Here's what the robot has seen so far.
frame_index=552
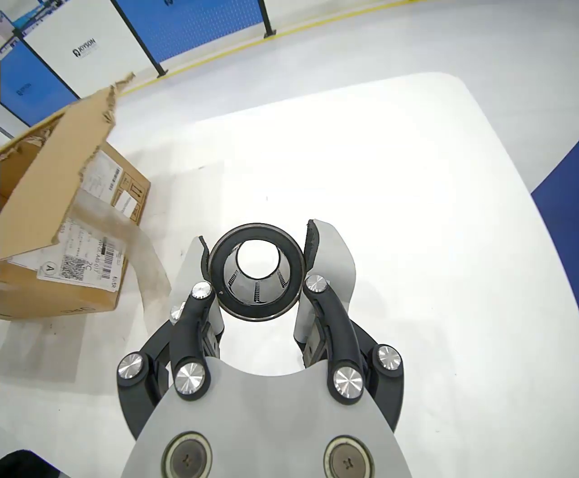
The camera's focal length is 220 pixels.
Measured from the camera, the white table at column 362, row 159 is 30 cm away.
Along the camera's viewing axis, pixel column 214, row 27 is 218 cm out.
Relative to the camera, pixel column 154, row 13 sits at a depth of 206 cm.
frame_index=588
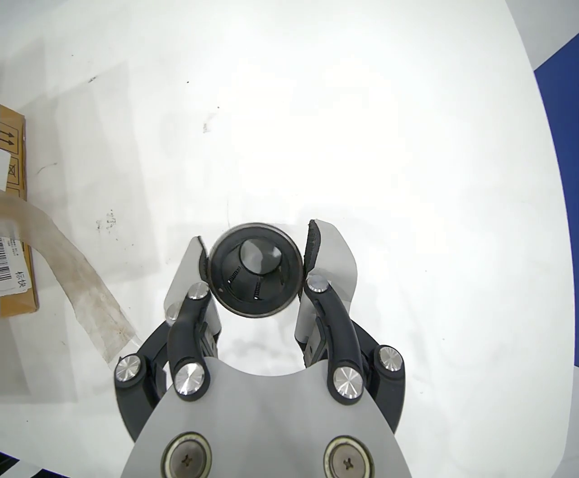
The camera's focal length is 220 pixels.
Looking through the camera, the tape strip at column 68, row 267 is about 21 cm away.
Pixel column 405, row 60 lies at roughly 19 cm from the camera.
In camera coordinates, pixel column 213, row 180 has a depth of 20 cm.
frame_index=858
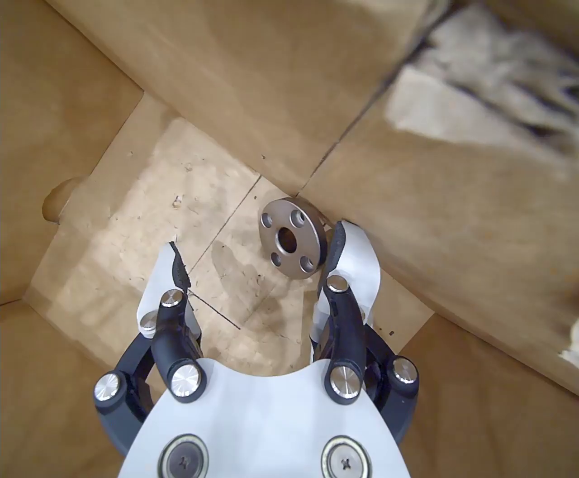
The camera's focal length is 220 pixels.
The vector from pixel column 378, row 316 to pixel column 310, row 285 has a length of 7 cm.
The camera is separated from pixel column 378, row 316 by 18 cm.
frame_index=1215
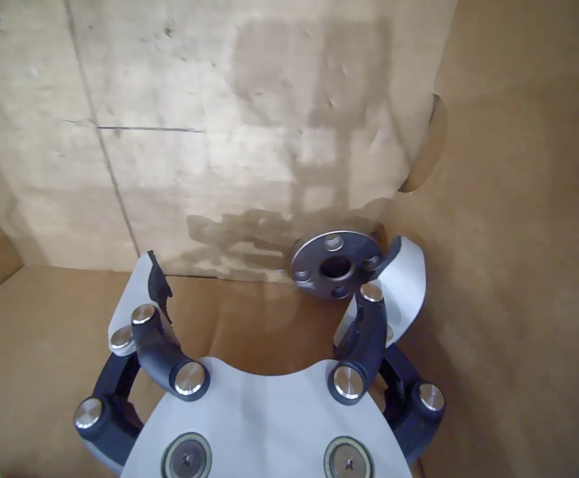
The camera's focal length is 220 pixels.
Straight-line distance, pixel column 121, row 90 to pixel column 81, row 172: 6 cm.
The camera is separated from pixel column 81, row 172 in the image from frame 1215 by 13 cm.
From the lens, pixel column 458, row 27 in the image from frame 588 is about 18 cm away.
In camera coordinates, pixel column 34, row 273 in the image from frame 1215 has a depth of 17 cm.
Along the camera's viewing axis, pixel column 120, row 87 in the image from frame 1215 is 11 cm out.
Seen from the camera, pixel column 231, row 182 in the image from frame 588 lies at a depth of 20 cm.
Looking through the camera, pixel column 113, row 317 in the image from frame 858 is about 18 cm away.
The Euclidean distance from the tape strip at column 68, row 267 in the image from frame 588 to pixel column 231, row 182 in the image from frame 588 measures 19 cm.
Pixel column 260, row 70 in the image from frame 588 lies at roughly 20 cm from the camera.
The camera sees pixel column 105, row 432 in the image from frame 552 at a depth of 22 cm.
